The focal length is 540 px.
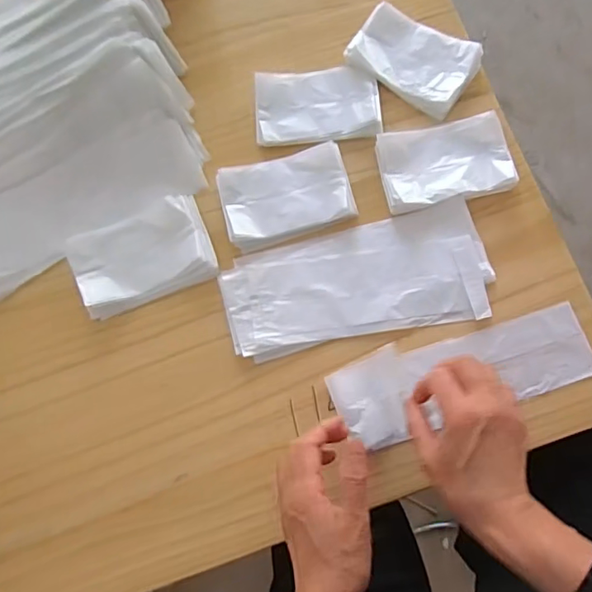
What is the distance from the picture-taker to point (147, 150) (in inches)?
22.44

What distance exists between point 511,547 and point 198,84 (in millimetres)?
530

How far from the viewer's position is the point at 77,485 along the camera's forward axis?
1.693 ft

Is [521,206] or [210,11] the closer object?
[521,206]

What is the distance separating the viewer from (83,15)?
1.810ft

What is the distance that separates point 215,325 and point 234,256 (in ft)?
0.236

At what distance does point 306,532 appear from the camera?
39.1 cm

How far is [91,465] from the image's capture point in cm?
52.2

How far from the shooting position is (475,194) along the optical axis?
52.3cm

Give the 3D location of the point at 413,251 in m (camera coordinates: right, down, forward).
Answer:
(0.117, -0.045, 0.526)

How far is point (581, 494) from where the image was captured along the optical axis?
0.503 m

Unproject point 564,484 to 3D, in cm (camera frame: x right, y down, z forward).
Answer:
(26.1, 18.2, 50.9)

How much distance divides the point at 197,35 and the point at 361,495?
51.3 centimetres

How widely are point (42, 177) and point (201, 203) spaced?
0.518 feet

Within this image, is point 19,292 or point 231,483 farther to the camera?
point 19,292

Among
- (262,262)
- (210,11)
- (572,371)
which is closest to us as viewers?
(572,371)

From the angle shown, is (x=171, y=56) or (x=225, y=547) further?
(x=171, y=56)

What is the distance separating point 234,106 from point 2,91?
0.729 ft

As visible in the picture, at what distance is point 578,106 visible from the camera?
3.331 feet

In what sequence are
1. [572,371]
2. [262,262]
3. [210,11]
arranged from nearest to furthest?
1. [572,371]
2. [262,262]
3. [210,11]

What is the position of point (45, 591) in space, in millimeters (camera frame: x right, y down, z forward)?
(-207, 247, 482)

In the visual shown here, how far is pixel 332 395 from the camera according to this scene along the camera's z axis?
506 millimetres

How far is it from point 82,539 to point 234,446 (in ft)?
0.489
